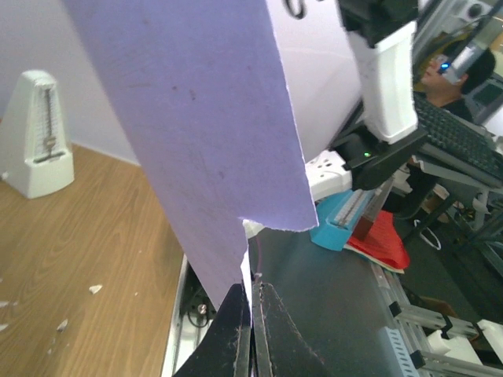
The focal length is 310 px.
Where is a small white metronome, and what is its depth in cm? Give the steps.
Location: (35, 147)
Endpoints: (20, 75), (41, 196)
Apparent size = √((41 - 20)² + (196 - 75)²) = 123 px
True size ≈ 20.1 cm
Distance from the camera = focal length × true size / apparent size = 310 × 20.1 / 123 = 50.7 cm
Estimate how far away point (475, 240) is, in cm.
324.3
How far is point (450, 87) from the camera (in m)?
1.369
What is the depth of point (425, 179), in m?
1.460
